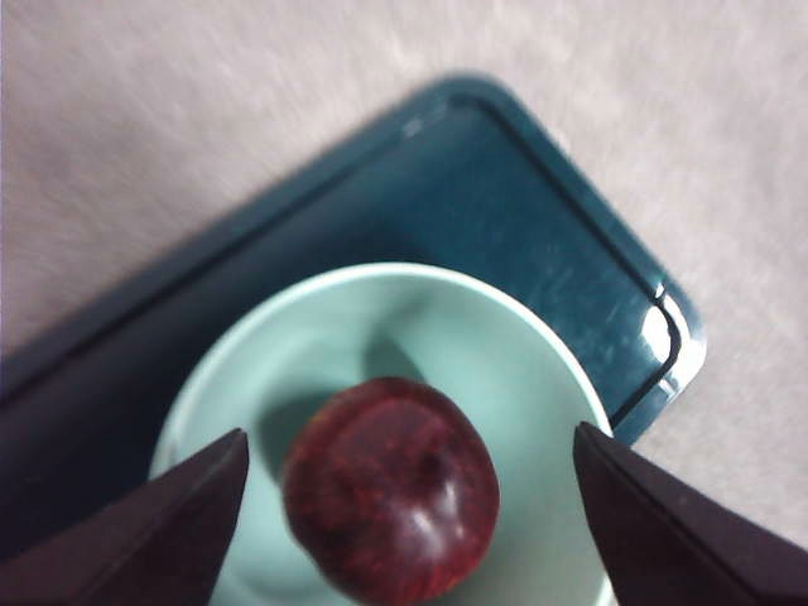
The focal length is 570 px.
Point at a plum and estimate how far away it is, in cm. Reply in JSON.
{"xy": [389, 490], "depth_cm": 14.7}
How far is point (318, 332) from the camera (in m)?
0.189
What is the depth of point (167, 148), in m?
0.219
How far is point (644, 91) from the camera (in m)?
0.282
